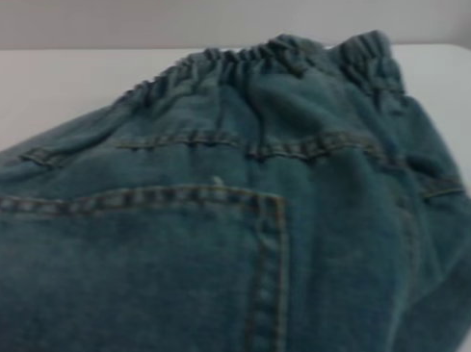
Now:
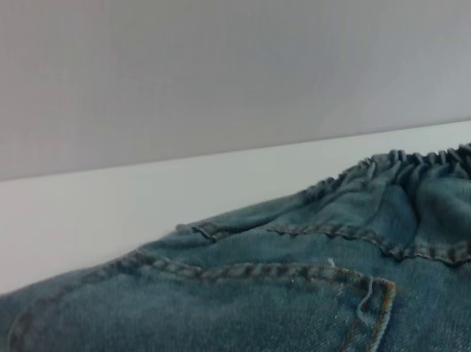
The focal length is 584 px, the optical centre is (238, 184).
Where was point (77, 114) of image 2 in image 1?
out of view
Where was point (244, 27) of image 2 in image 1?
out of view
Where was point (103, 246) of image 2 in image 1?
out of view
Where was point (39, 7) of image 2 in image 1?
out of view
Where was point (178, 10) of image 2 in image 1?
out of view
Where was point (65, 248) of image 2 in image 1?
out of view
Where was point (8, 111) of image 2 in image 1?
out of view
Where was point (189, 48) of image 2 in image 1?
out of view
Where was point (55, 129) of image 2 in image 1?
out of view
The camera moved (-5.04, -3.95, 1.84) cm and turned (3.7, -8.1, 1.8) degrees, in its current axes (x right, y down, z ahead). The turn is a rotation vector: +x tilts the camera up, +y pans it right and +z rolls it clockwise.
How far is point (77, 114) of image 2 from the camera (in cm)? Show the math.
Match in image 1: out of view, so can't triangulate
Depth by eye ≈ 36.3 cm
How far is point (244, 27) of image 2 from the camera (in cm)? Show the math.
Match in image 1: out of view, so can't triangulate
Depth by eye ≈ 38.6 cm
